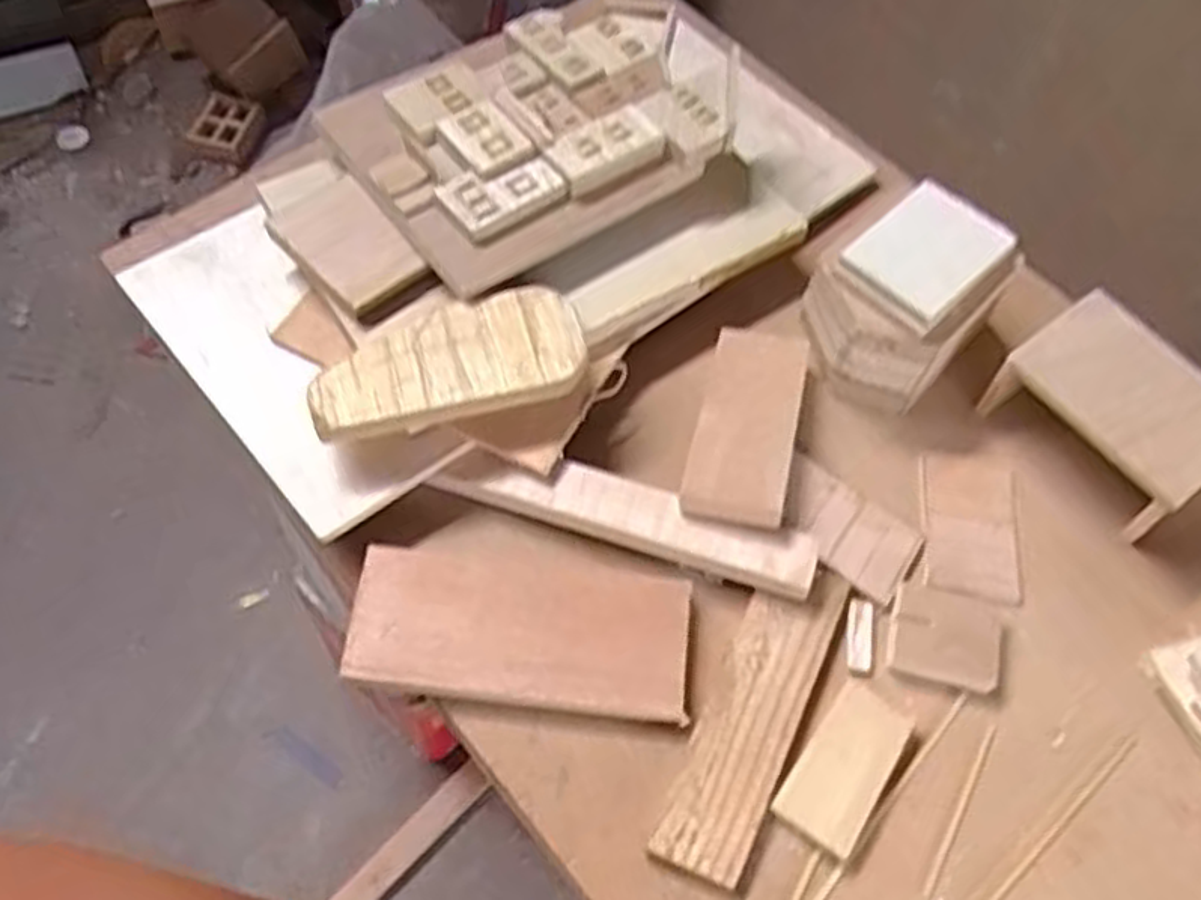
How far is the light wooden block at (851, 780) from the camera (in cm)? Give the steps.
Endpoints: (888, 701), (807, 839)
Physical span ≈ 9.1 cm
Apparent span = sqrt((888 - 807)^2 + (839 - 701)^2) = 160 px
Focal length ≈ 1000 px
Distance from the camera = focal length * physical span / apparent span = 1000 * 9.1 / 160 = 56.9 cm
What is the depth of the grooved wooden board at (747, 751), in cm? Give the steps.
Endpoints: (823, 573), (696, 878)
Physical span ≈ 18.8 cm
Apparent span = sqrt((823 - 696)^2 + (878 - 573)^2) = 330 px
Distance from the camera = focal length * physical span / apparent span = 1000 * 18.8 / 330 = 57.0 cm
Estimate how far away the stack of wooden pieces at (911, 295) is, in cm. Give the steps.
Endpoints: (976, 207), (830, 385)
Physical span ≈ 15.3 cm
Apparent span = sqrt((976 - 830)^2 + (385 - 207)^2) = 230 px
Distance from the camera = focal length * physical span / apparent span = 1000 * 15.3 / 230 = 66.5 cm
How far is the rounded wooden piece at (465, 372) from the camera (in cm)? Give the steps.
Endpoints: (308, 395), (583, 332)
Physical span ≈ 17.5 cm
Apparent span = sqrt((583 - 308)^2 + (395 - 332)^2) = 282 px
Distance from the camera = focal length * physical span / apparent span = 1000 * 17.5 / 282 = 62.1 cm
